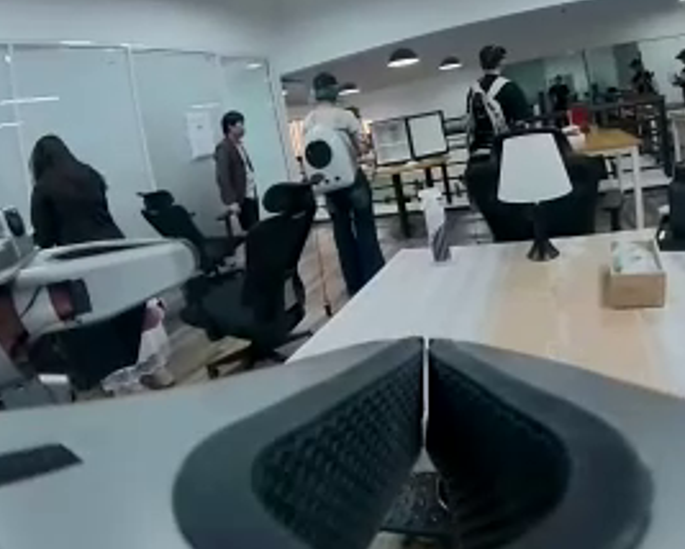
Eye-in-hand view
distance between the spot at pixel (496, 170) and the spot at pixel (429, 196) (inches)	15
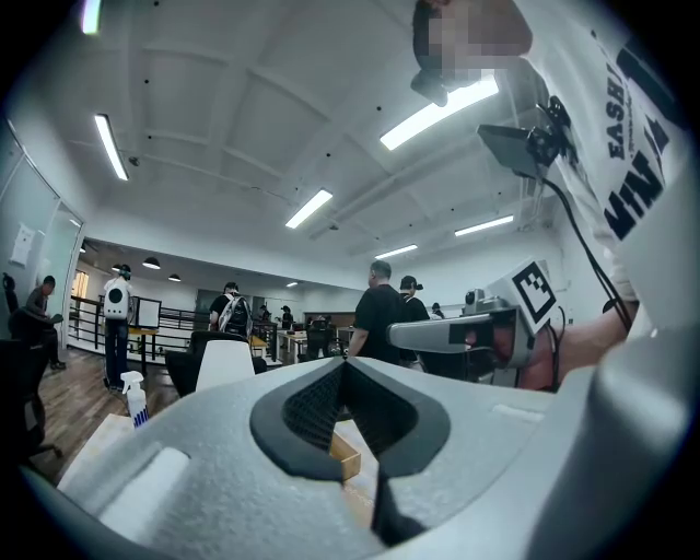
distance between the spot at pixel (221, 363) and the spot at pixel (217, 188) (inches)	155
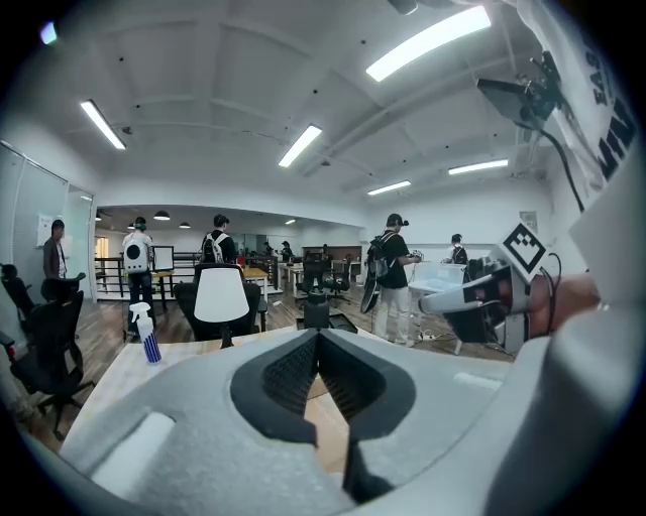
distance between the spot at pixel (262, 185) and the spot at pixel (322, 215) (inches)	73
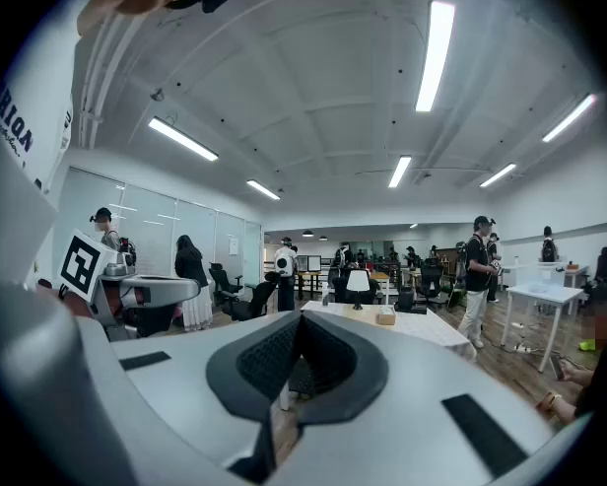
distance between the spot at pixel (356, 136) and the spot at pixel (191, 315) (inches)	179
